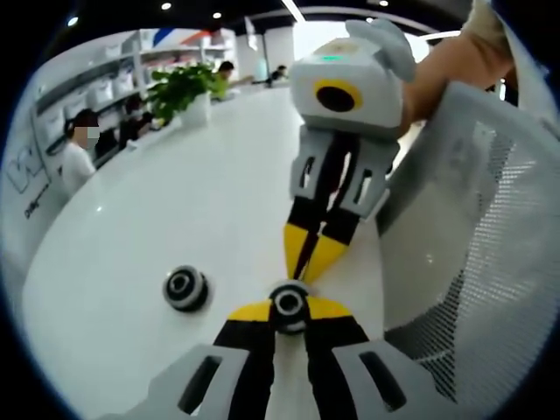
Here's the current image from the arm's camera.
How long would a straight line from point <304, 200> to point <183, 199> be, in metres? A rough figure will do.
Looks like 0.22 m.
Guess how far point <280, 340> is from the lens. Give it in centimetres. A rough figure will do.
It's about 12 cm away.
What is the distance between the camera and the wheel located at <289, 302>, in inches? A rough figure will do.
Around 5 in.
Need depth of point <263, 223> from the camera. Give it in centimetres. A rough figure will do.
Somewhere near 21 cm.
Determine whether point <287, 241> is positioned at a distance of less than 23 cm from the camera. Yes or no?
yes
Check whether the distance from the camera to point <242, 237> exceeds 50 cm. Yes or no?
no
